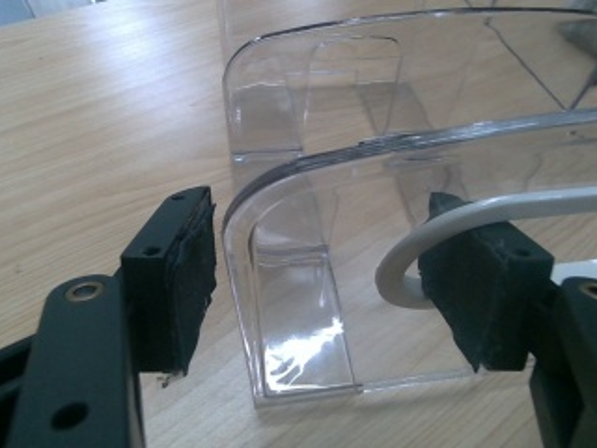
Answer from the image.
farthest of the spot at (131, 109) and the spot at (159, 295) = the spot at (131, 109)
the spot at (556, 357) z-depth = 68 mm
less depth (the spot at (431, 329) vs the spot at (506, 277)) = the spot at (506, 277)
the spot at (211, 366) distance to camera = 186 mm
